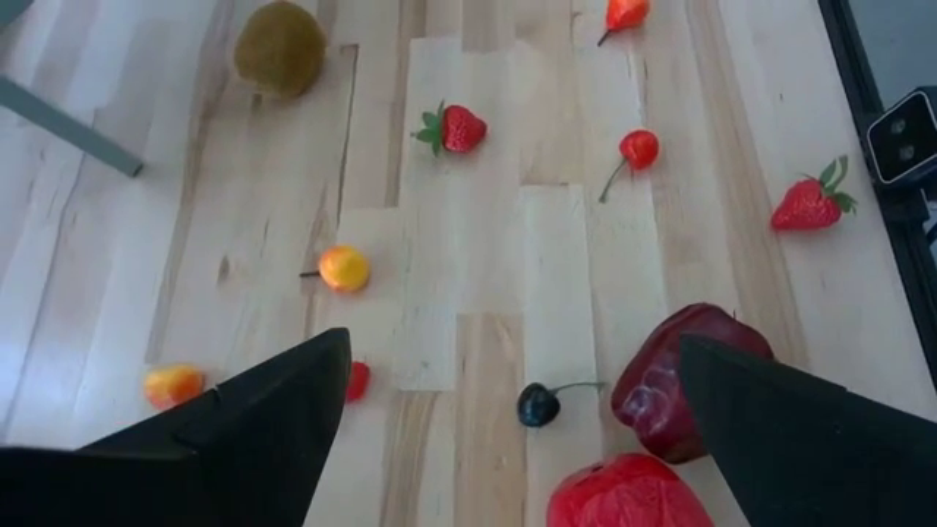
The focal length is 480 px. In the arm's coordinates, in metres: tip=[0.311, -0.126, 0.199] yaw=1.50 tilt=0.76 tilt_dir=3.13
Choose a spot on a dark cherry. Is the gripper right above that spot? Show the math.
Dark cherry: at (538, 406)
Going straight down, the gripper lands at: (508, 425)
Offset right in the image ≈ 0.016 m
Offset up in the image ≈ 0.009 m
Image right, in the arm's axes = (cos(yaw), sin(yaw)) = (cos(1.50), sin(1.50)) = (0.071, 0.997)
Image up, in the arm's axes = (-sin(yaw), cos(yaw)) = (-0.997, 0.071)
Move = offset right × image right + offset up × image up = 0.016 × (0.071, 0.997) + 0.009 × (-0.997, 0.071) = (-0.008, 0.017) m
Target = tip + move = (0.311, -0.126) + (-0.008, 0.017) = (0.303, -0.109) m
Length of the move = √((-0.008)² + 0.017²) = 0.019 m
Lined up (within 0.02 m)? 0.019 < 0.02, so yes
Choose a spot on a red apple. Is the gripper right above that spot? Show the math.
Red apple: at (630, 495)
Going straight down, the gripper lands at: (508, 425)
Offset right in the image ≈ 0.053 m
Offset up in the image ≈ -0.035 m
Image right, in the arm's axes = (cos(yaw), sin(yaw)) = (cos(1.50), sin(1.50)) = (0.071, 0.997)
Image up, in the arm's axes = (-sin(yaw), cos(yaw)) = (-0.997, 0.071)
Move = offset right × image right + offset up × image up = 0.053 × (0.071, 0.997) + (-0.035) × (-0.997, 0.071) = (0.039, 0.050) m
Target = tip + move = (0.311, -0.126) + (0.039, 0.050) = (0.350, -0.076) m
Length of the move = √(0.039² + 0.050²) = 0.063 m
Lined up (within 0.02 m)? 0.063 ≥ 0.02, so no
